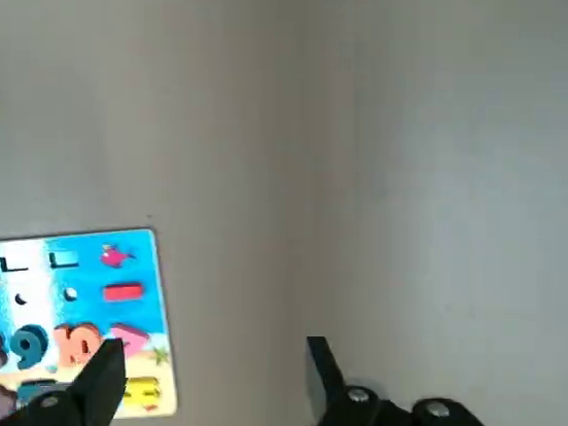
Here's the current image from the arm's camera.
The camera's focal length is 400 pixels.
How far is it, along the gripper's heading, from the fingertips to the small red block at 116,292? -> 187 mm
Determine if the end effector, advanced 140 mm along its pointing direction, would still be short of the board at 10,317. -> yes
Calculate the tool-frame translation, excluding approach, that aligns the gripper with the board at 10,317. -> left: 199 mm / down: 69 mm
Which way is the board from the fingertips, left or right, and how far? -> left: 199 mm
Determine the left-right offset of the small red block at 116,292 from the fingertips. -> left: 100 mm
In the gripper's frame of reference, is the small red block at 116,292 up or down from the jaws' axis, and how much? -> down: 42 mm
